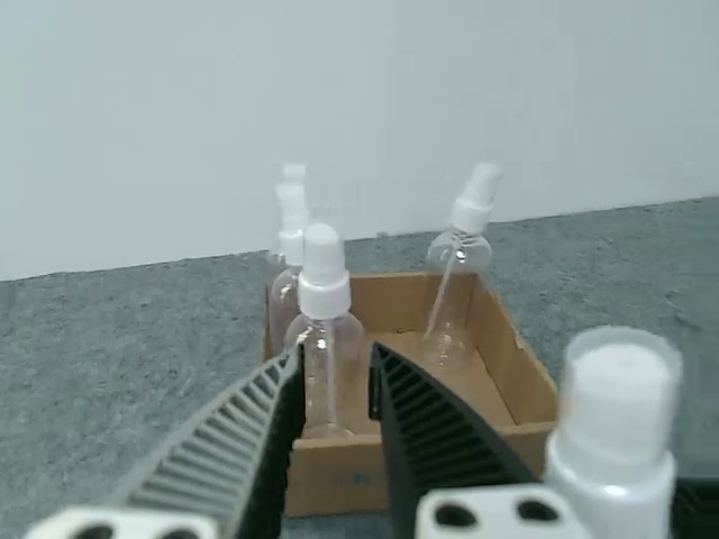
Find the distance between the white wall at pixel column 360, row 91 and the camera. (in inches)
19.9 in.
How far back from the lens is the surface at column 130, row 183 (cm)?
Roughly 51.3 cm.
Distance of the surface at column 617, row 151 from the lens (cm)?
It's 59.0 cm away.
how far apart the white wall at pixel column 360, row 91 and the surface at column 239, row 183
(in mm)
Best guess: 155 mm.
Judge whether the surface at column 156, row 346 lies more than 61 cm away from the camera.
No
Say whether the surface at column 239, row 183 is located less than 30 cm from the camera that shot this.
No
